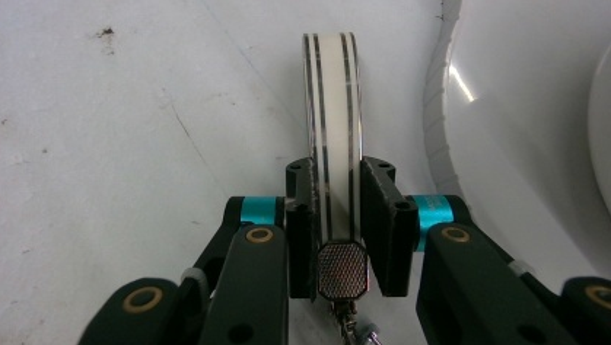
the point at (333, 185) → the point at (150, 51) length (meters): 0.093
camera range gap the point at (150, 51) over the point at (309, 319) (meters): 0.031
depth reading for the point at (127, 238) (meters): 0.108
